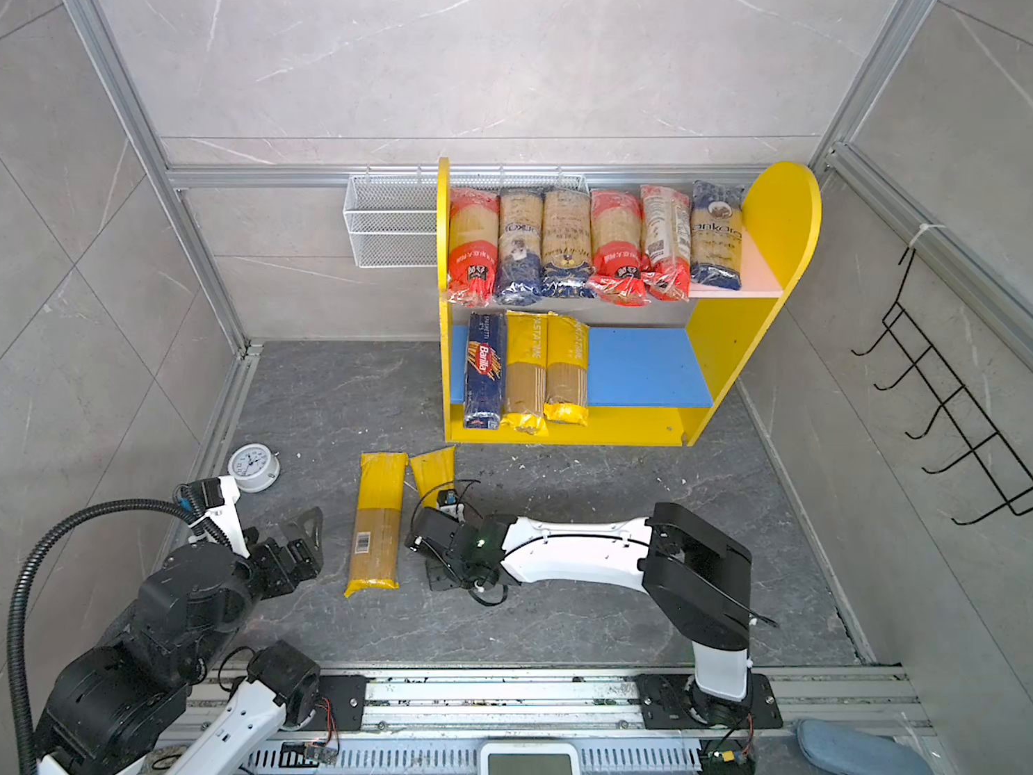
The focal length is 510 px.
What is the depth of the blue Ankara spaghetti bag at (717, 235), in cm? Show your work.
Physical size ≈ 7.9 cm
Edge pixels: (691, 235), (743, 235)
Apparent size = 743 - 691 = 52 px
Depth = focal length × physical size / apparent size = 510 × 7.9 / 52 = 77.5 cm
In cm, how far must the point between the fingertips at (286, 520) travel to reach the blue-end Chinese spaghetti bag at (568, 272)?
49.6
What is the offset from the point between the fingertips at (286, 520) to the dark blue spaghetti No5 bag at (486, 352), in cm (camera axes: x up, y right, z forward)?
23.1, 26.6, 32.9
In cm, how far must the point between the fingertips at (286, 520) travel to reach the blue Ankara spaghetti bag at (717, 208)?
80.3
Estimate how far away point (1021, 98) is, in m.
0.614
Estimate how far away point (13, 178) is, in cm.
63.8
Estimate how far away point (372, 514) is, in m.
0.934
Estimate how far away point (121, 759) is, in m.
0.386
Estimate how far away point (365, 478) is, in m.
0.972
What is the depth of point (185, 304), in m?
1.061
